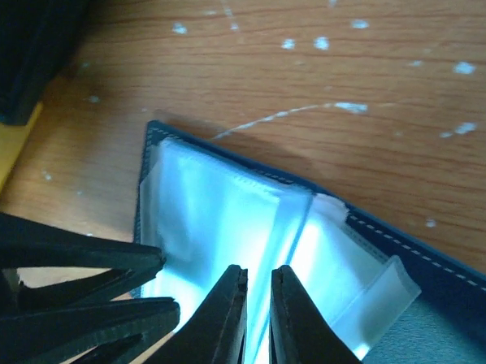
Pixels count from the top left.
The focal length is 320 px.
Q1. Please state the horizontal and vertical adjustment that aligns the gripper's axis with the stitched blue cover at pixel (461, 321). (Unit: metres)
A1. 0.063 to the right and 0.015 down

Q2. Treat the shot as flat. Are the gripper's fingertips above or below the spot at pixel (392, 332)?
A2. above

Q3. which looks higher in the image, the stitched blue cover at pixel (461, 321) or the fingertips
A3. the fingertips

